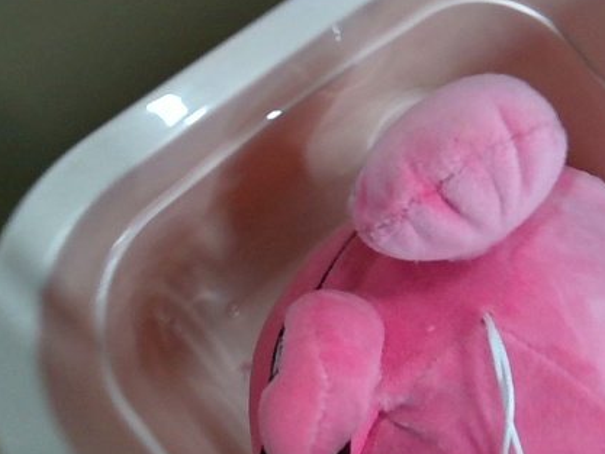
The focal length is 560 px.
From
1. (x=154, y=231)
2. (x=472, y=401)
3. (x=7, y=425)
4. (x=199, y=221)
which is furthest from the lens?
(x=199, y=221)

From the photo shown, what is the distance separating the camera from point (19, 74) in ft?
0.87

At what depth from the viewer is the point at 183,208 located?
9.45 inches

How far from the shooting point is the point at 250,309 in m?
0.27

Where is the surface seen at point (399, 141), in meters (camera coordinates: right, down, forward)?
(0.031, -0.027, 0.179)

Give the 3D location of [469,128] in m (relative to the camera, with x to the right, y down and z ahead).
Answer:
(0.051, -0.030, 0.168)

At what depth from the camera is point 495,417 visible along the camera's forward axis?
6.42 inches

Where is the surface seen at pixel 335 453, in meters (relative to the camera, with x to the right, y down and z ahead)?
(0.008, 0.053, 0.129)

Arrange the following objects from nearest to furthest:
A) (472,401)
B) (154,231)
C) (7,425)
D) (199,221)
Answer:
(7,425), (472,401), (154,231), (199,221)

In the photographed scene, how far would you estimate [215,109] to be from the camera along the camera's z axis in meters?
0.14

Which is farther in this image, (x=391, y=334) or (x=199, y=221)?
(x=199, y=221)

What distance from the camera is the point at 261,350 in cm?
18.7

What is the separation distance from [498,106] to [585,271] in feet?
0.20

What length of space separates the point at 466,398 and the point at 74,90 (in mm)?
219

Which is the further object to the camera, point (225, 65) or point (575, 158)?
point (575, 158)

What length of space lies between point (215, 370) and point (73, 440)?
128mm

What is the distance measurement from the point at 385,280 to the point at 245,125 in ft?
0.21

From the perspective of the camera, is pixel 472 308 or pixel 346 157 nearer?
pixel 472 308

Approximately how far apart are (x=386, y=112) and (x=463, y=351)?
0.14 metres

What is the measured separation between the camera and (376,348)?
15.0cm

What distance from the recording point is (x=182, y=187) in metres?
0.20

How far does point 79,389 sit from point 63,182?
0.207 feet

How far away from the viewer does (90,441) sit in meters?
0.15
